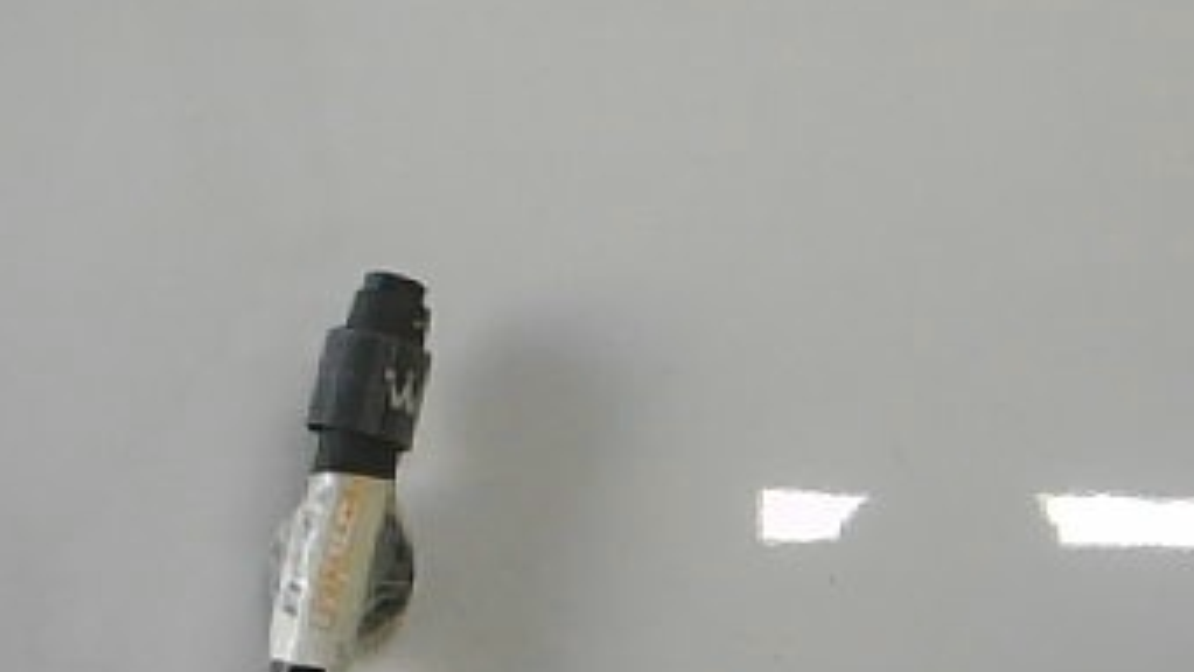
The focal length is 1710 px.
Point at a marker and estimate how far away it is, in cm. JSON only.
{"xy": [376, 369], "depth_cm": 34.0}
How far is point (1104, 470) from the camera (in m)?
0.369
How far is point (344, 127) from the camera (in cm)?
37.3
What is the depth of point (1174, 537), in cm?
36.8
